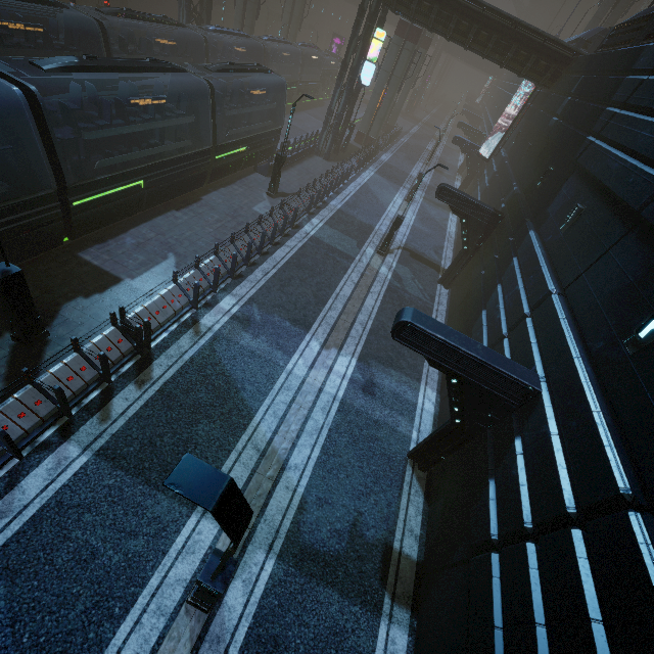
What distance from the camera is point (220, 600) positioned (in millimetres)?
6910

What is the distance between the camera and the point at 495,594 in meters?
5.92

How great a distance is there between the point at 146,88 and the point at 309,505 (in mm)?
23991

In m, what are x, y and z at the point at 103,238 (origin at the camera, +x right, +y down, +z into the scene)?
(-8.73, -3.46, 12.79)

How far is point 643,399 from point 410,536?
6636mm

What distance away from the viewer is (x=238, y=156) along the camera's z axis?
64.1 feet

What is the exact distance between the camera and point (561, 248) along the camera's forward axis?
10203mm

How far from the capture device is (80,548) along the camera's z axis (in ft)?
22.0

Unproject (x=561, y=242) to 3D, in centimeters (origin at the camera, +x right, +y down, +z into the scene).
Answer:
(745, -268, 1039)

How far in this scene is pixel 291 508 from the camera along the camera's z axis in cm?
857

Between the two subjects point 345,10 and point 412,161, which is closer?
point 412,161

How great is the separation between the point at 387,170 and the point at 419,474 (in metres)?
29.8

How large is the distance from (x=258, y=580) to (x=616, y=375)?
8515mm

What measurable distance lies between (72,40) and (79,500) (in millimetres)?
20496

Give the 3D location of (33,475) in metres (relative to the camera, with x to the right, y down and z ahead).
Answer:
(-6.48, 3.28, 7.21)

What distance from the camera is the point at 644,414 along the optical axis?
5250 millimetres

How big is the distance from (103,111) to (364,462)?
14.8m

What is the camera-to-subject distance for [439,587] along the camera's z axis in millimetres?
7648

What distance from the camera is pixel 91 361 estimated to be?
8766 millimetres

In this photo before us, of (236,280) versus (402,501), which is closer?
(402,501)

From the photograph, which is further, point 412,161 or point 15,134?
point 412,161

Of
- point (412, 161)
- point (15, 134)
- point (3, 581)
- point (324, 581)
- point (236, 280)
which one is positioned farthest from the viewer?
point (412, 161)

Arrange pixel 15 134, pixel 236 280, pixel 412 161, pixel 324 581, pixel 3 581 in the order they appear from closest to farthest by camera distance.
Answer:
pixel 3 581 → pixel 324 581 → pixel 15 134 → pixel 236 280 → pixel 412 161
